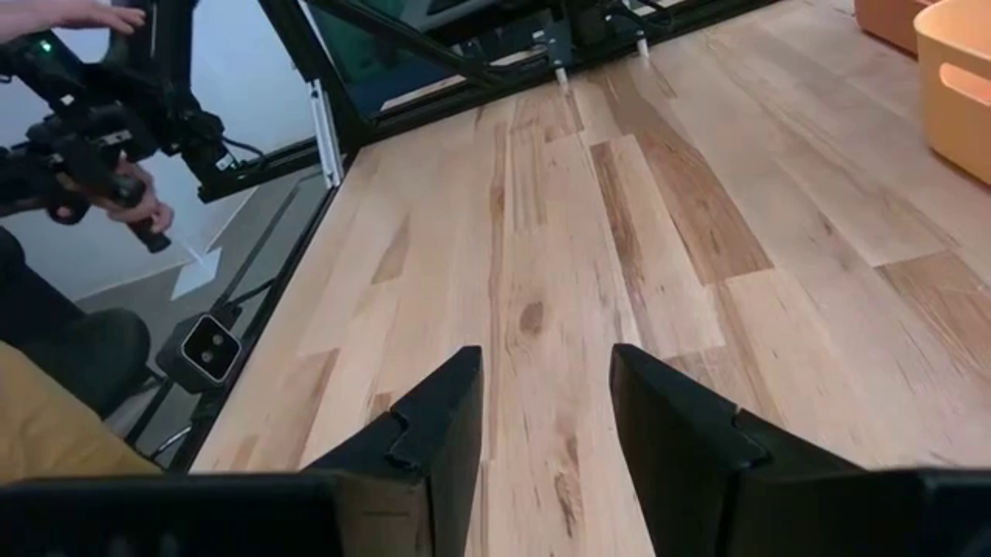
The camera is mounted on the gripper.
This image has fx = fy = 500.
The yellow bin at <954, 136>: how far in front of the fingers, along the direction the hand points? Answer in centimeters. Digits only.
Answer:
21.2
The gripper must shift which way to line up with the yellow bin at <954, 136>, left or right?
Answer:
right
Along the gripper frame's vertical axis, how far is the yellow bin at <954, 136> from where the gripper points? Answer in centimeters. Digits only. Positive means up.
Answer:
3.0
